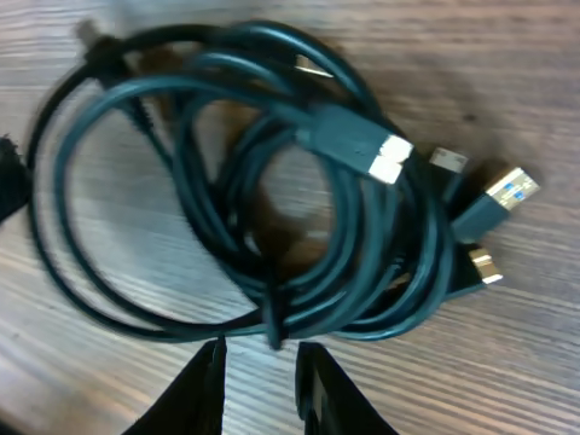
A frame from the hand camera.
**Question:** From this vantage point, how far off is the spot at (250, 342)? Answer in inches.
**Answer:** 8.2

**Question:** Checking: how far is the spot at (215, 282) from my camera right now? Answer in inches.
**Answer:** 8.1

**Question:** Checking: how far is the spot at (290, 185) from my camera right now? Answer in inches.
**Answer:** 6.7

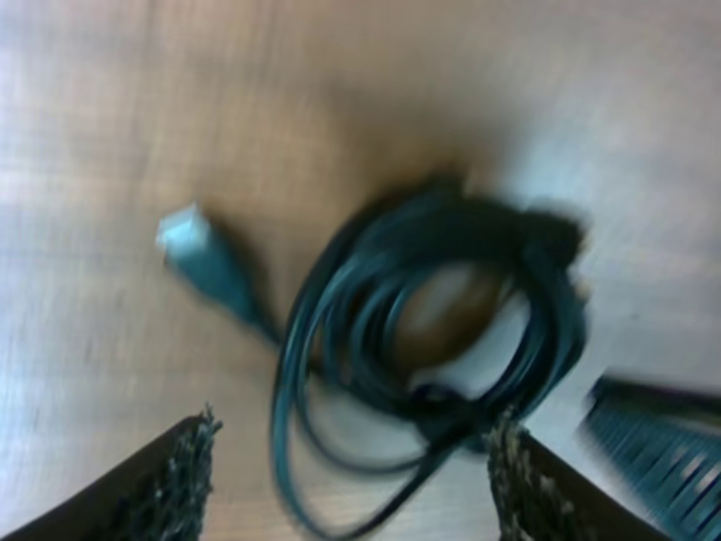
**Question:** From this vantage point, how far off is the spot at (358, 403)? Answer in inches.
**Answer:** 8.8

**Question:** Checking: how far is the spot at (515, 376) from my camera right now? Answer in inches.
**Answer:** 8.6

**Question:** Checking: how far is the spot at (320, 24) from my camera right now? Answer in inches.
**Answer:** 6.4

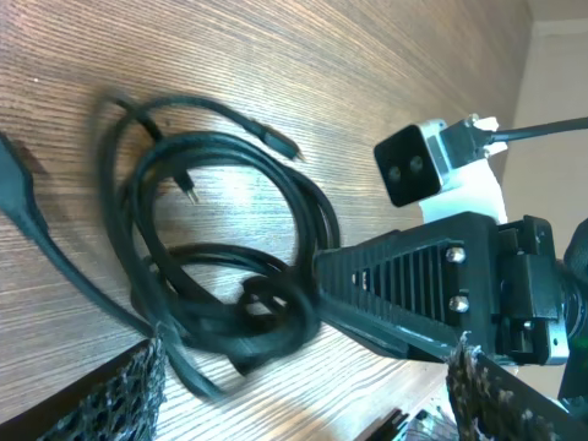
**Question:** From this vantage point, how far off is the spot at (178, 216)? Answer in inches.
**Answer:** 9.7

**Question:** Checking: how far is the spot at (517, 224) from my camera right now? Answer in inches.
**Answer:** 6.6

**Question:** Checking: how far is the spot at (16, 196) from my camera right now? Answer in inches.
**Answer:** 7.0

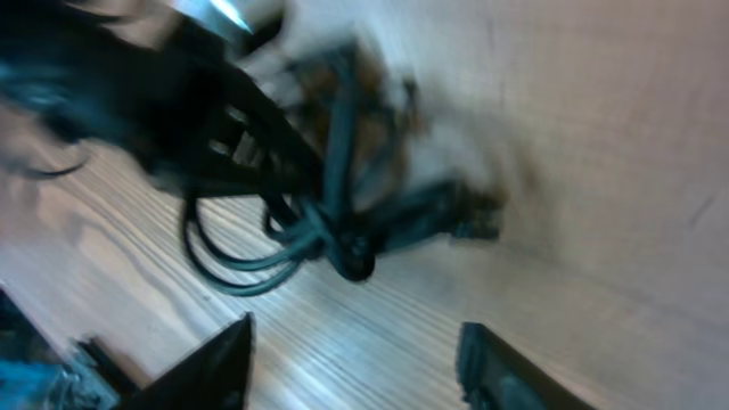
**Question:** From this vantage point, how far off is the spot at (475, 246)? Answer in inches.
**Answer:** 8.7

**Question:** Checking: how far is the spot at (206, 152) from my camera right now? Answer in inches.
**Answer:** 7.2

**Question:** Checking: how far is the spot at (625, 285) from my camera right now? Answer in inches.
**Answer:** 7.3

